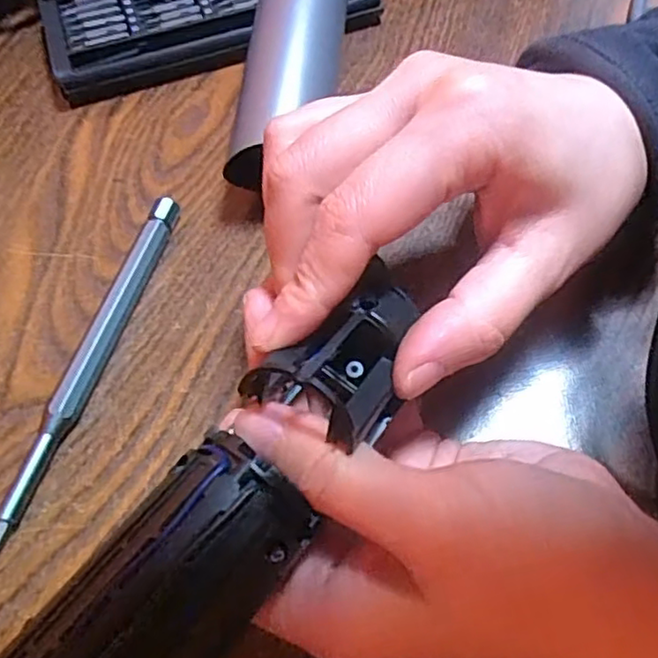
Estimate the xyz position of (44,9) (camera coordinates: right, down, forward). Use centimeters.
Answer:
(-13.9, -15.6, 31.1)

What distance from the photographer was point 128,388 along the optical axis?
0.232 meters

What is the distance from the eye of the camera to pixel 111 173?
27.6 centimetres

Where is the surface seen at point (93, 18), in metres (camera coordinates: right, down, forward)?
(-0.112, -0.147, 0.302)

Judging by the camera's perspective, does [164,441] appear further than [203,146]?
No

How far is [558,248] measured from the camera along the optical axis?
0.161m

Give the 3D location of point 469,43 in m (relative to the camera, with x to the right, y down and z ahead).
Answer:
(0.069, -0.141, 0.303)

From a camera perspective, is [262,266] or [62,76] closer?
[262,266]

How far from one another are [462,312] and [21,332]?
0.169 metres

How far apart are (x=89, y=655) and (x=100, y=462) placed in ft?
0.330

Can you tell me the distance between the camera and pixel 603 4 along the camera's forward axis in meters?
0.311

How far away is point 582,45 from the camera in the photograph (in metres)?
0.181

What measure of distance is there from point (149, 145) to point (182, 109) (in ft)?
0.082

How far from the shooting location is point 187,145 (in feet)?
0.925

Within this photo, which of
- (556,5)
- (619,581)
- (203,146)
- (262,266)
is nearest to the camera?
(619,581)

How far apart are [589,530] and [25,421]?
7.17 inches

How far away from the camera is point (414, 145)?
143 mm

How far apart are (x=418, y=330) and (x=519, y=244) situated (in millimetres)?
35

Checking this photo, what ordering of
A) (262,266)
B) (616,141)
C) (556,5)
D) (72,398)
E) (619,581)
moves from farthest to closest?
(556,5) > (262,266) > (72,398) > (616,141) > (619,581)

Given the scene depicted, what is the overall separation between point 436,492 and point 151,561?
0.060 meters

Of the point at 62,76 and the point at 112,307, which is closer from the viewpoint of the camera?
the point at 112,307

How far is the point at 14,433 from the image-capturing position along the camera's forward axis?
22.7cm

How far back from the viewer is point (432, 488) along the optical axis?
14.1 centimetres
